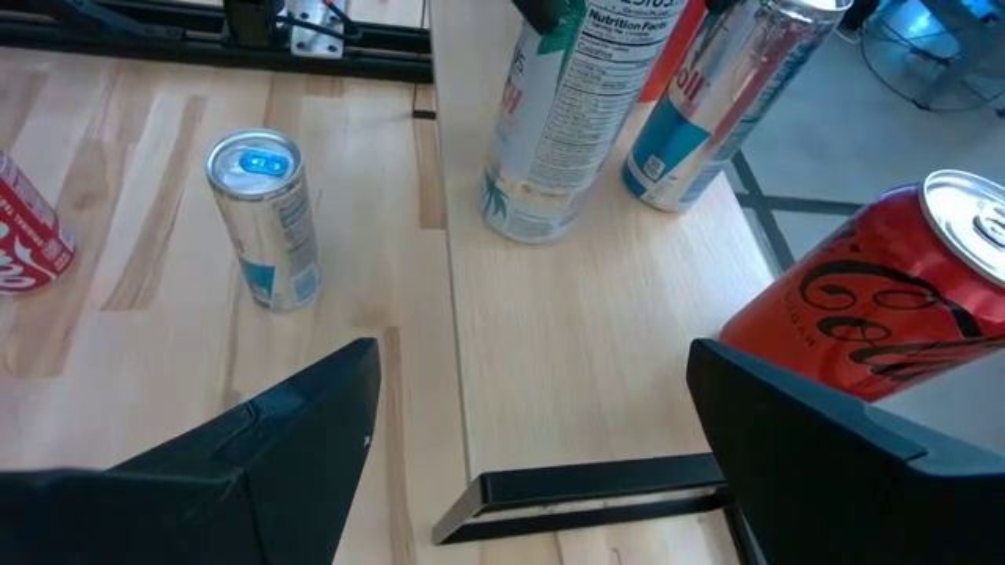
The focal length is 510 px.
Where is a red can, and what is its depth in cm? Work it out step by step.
Position in the image: (881, 313)
Opposite edges: (845, 225), (913, 383)
Size in the image = √((913 - 845)² + (383 - 225)²) = 172 px
Physical size ≈ 6.5 cm
Distance from the camera = focal length · physical size / size in the image = 510 · 6.5 / 172 = 19.3 cm
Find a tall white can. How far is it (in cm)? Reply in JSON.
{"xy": [581, 68], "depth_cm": 19.3}
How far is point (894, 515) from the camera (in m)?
0.059
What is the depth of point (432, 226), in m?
0.460
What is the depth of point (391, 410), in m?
0.364
